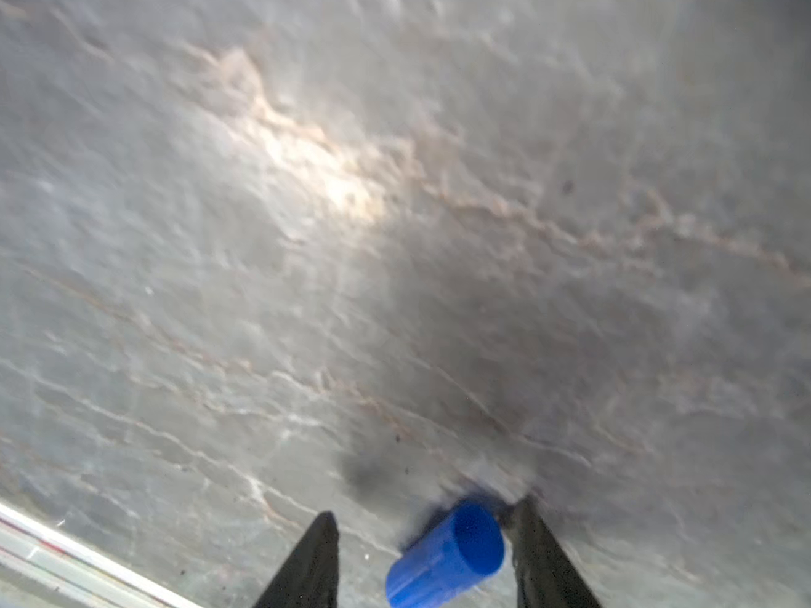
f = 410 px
The short blue plastic cap is located 1.0 centimetres from the end effector's fingertips.
